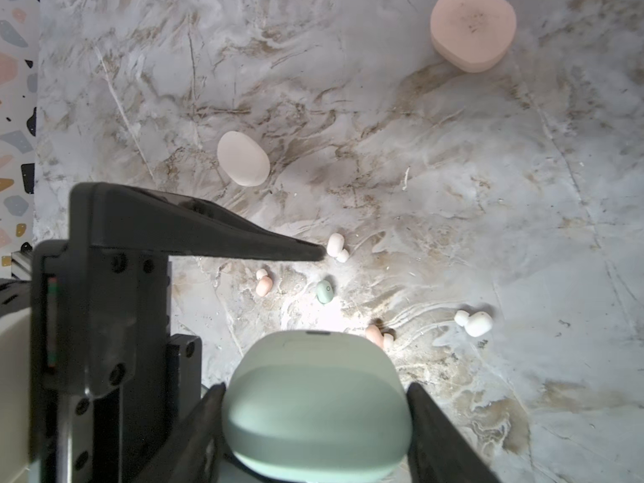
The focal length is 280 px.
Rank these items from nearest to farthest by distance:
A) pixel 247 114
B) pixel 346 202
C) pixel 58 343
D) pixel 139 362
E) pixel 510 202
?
1. pixel 58 343
2. pixel 139 362
3. pixel 510 202
4. pixel 346 202
5. pixel 247 114

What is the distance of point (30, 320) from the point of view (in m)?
0.097

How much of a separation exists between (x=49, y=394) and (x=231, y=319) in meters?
0.251

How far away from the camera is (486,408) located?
246 millimetres

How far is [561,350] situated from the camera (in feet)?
0.724

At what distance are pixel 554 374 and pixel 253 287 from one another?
0.285m

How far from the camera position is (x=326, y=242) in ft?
0.939

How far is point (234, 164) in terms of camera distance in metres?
0.290

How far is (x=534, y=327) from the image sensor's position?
22.6cm

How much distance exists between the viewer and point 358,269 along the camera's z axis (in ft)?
0.908

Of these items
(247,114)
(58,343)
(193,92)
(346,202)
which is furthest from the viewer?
(193,92)

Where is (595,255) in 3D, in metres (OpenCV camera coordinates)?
(0.196, 0.009, 0.206)

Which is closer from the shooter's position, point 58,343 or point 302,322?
point 58,343

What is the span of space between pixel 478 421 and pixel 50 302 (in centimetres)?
30.4

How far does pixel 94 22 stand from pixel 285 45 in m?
0.321

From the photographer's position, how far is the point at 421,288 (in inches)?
10.07

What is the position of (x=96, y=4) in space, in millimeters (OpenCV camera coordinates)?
(-314, -309, 380)

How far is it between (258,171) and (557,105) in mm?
247

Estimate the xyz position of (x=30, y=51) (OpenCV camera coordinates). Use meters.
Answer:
(-0.519, -0.318, 0.486)

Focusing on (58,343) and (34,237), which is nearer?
(58,343)

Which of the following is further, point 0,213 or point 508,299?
point 0,213

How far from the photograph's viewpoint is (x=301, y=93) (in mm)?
279

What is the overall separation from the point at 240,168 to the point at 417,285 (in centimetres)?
20.3
